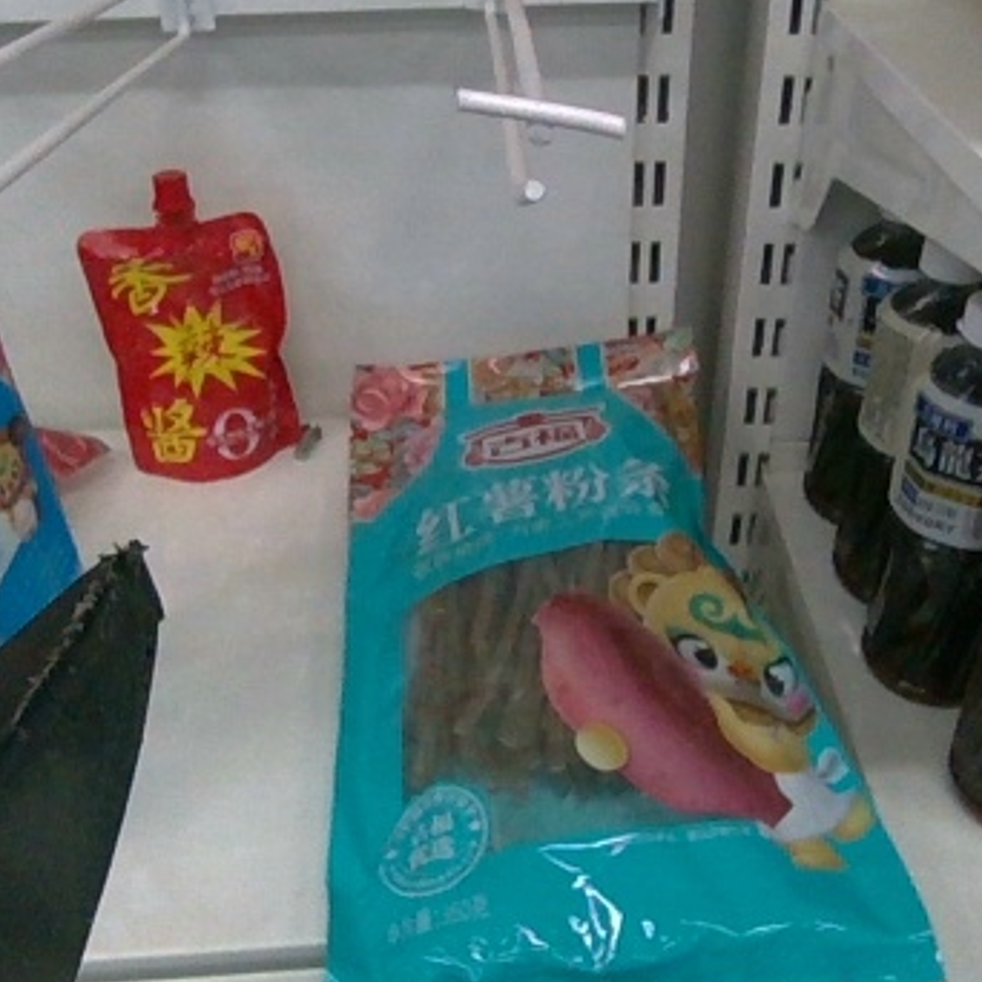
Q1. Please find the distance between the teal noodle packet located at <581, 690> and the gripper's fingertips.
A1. 14.2 inches

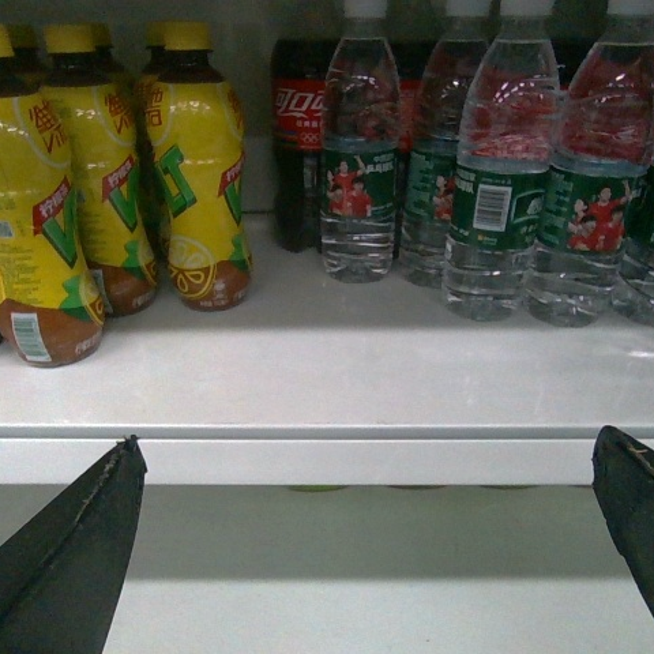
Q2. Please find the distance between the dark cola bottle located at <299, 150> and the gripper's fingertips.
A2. 16.9 inches

